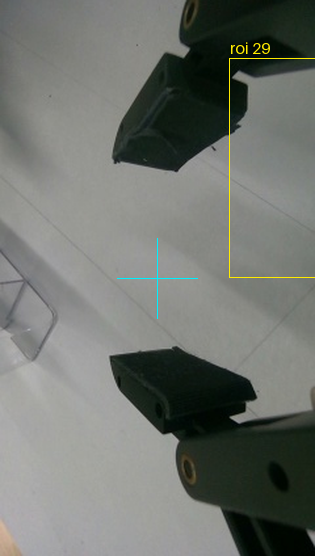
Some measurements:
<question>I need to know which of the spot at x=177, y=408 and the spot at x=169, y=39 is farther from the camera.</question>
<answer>The spot at x=169, y=39.</answer>
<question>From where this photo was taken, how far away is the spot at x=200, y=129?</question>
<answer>About 0.090m.</answer>
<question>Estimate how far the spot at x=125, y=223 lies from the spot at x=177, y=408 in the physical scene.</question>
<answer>About 0.127m.</answer>
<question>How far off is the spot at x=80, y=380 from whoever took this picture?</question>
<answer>About 0.215m.</answer>
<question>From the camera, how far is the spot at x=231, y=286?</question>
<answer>About 0.152m.</answer>
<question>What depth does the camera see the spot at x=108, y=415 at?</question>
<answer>About 0.205m.</answer>
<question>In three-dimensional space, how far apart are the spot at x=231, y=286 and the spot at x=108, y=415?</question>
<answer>About 0.132m.</answer>
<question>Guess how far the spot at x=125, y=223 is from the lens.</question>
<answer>About 0.179m.</answer>
